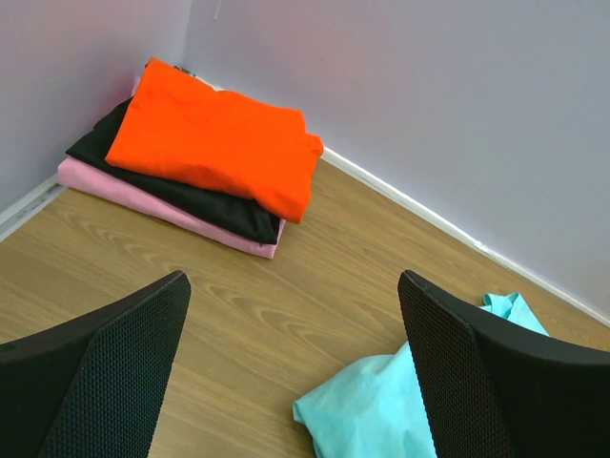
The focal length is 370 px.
Left or right: which way does the orange-red t-shirt at (193, 134) travel to reach the turquoise cloth at (365, 414) in this shot? Right.
Please state whether the turquoise cloth at (365, 414) is down or up from the orange-red t-shirt at (193, 134) in the image frame. Down.
